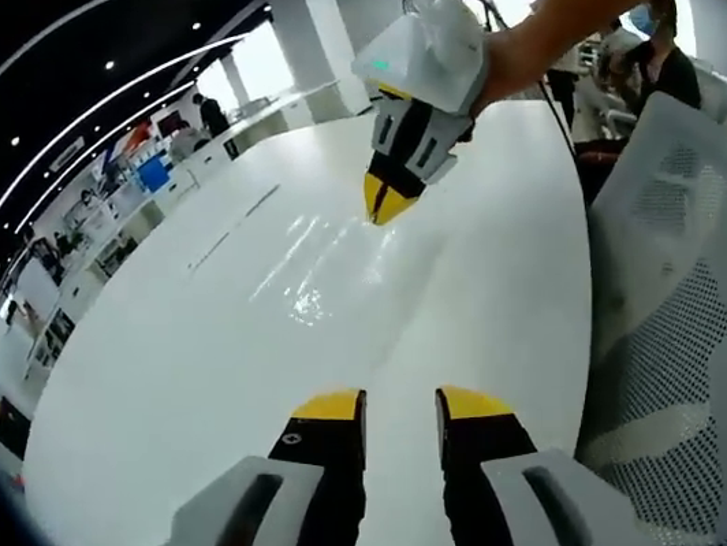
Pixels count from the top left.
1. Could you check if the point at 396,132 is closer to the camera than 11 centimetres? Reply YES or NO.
NO
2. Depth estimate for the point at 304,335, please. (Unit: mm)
Approximately 277 millimetres.
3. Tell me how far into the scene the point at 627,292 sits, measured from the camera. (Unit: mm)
161 millimetres, roughly.
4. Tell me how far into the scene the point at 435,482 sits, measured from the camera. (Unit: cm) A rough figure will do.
It's about 15 centimetres away.
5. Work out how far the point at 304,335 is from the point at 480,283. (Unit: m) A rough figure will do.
Just about 0.17 metres.
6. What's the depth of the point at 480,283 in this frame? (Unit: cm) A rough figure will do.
About 25 centimetres from the camera.
